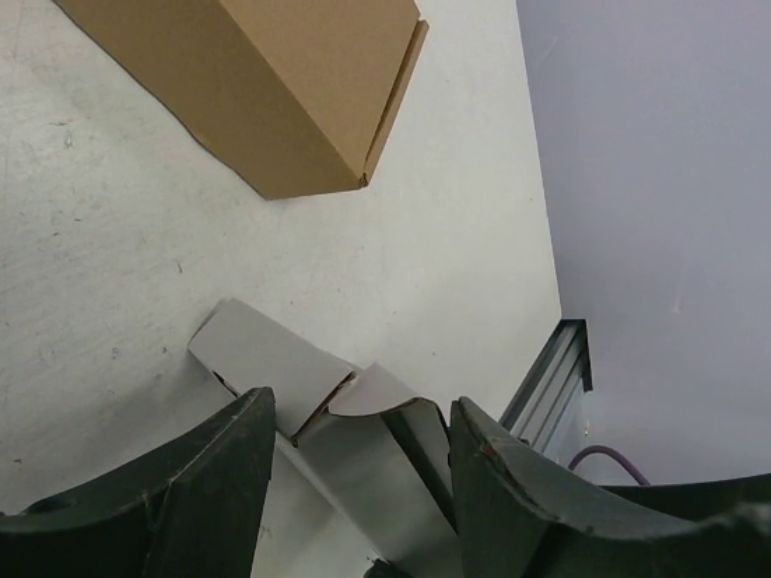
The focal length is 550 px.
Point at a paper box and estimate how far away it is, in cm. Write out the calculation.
Location: (370, 441)
Endpoints: (311, 481), (407, 389)
Span in pixels = √((407 − 311)² + (481 − 389)²) = 133 px
Actual span ≈ 3.7 cm
Distance from the camera = focal length × actual span ÷ span in pixels = 550 × 3.7 ÷ 133 = 15.3 cm
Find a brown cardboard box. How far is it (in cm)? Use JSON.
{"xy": [288, 87], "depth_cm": 16.8}
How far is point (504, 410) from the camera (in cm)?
45.0
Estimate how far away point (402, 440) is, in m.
0.161
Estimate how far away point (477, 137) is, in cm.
39.6
